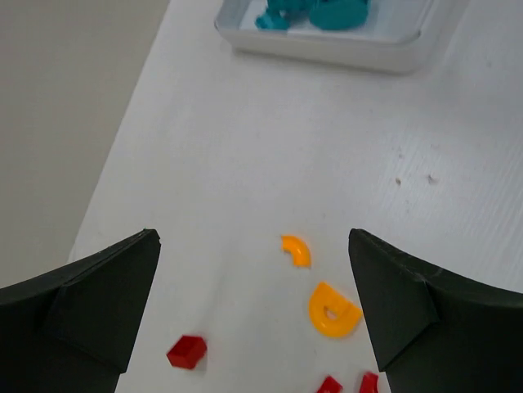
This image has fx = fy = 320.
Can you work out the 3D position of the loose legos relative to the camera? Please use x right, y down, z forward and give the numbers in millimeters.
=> 66, 102, 301
